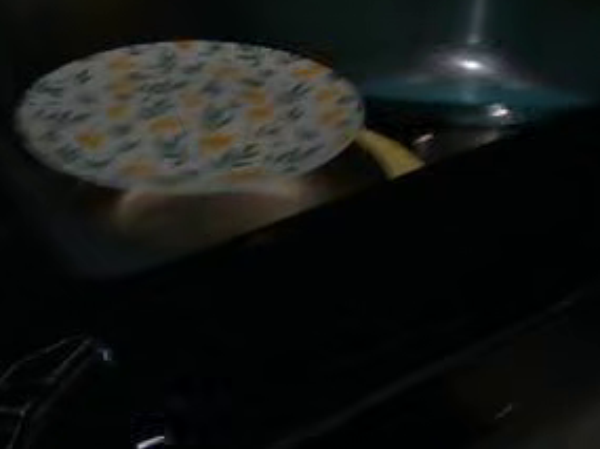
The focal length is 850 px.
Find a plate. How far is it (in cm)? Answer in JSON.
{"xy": [169, 116], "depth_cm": 48.1}
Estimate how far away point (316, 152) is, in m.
0.463
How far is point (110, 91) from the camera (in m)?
0.503
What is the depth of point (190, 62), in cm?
53.9
